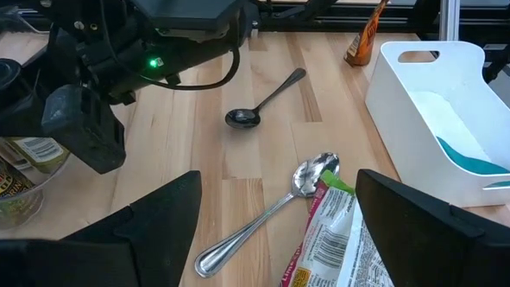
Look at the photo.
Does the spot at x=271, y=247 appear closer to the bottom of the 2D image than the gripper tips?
Yes.

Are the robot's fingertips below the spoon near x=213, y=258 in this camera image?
No.

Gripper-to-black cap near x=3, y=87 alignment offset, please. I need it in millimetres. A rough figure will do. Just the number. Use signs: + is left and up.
193, 19

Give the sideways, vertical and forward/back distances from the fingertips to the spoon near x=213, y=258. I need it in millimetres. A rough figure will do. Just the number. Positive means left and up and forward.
50, -135, 101

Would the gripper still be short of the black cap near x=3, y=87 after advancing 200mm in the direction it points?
No.

